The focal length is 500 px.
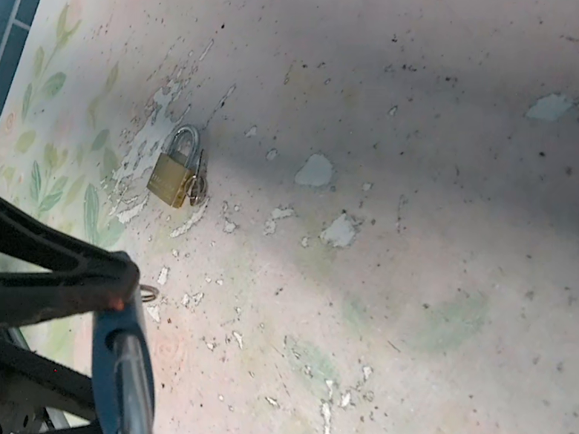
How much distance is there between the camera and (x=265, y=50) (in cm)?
32.5

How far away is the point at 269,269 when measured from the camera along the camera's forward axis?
289 millimetres

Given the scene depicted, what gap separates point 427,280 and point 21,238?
17.5 cm

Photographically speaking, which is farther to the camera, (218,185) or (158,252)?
(158,252)

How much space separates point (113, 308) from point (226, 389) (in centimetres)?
19.1

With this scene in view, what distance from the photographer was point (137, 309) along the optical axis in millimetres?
117

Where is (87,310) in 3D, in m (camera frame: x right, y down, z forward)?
(-0.047, 0.021, 0.110)

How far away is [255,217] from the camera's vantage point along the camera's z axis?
0.303 m

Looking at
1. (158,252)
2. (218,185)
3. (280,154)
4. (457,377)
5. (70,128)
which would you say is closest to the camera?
(457,377)

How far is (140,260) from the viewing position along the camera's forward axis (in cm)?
35.5

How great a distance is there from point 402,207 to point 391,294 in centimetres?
3.7

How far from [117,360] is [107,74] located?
0.383 m

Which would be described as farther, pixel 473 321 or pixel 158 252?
pixel 158 252

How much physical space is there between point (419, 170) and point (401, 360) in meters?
0.080

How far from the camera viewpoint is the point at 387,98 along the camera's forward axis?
0.271 m

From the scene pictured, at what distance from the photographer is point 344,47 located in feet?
0.957

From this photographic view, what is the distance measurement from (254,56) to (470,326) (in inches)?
7.53

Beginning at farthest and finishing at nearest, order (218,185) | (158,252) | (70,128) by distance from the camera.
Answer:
(70,128)
(158,252)
(218,185)

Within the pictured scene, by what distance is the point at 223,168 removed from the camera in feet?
1.065

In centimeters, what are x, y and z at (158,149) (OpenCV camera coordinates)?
(-9.9, -4.7, 36.9)

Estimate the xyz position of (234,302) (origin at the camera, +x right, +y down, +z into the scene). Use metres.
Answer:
(-0.034, 0.047, 0.298)

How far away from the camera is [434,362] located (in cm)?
23.5
